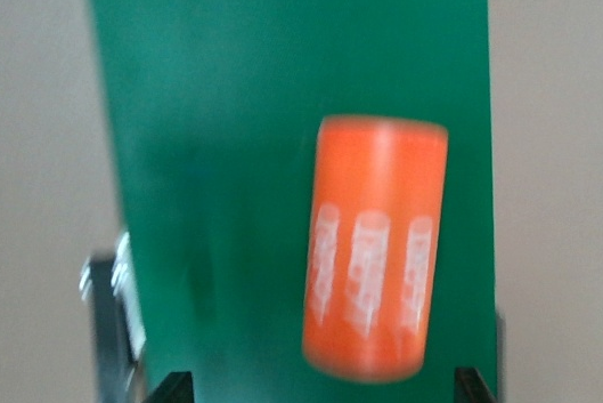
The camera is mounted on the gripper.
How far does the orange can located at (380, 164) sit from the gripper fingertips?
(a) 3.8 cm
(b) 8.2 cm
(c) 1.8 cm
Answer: (b)
